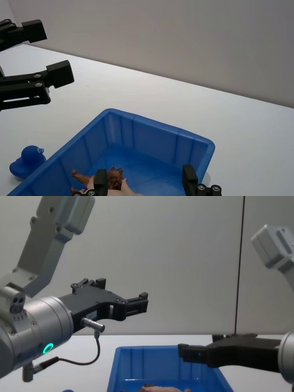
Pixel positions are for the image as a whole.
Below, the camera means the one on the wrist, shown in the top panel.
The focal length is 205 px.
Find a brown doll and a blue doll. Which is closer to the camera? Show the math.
Brown doll: at (113, 177), depth ≈ 27.5 cm
Blue doll: at (26, 160), depth ≈ 30.5 cm
Depths: 27.5 < 30.5
Closer: brown doll
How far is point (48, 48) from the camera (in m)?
0.71
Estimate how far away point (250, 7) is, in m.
0.38
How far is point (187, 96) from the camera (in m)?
0.47
